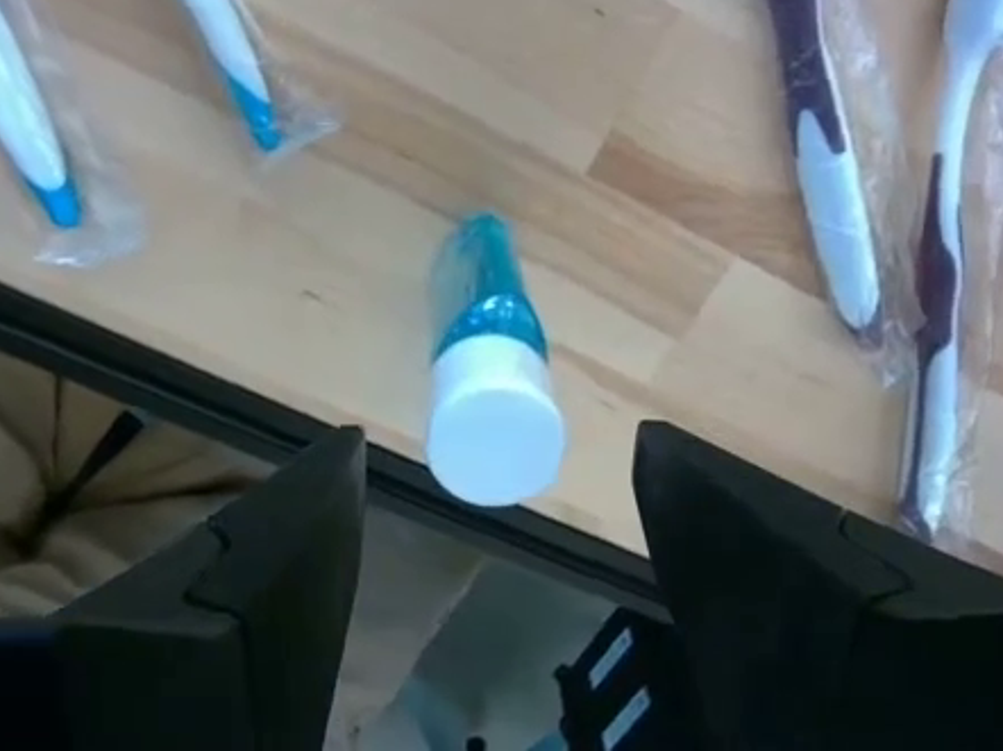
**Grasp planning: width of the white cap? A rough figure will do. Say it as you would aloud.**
two centimetres

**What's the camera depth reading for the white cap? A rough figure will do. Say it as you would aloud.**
eleven centimetres

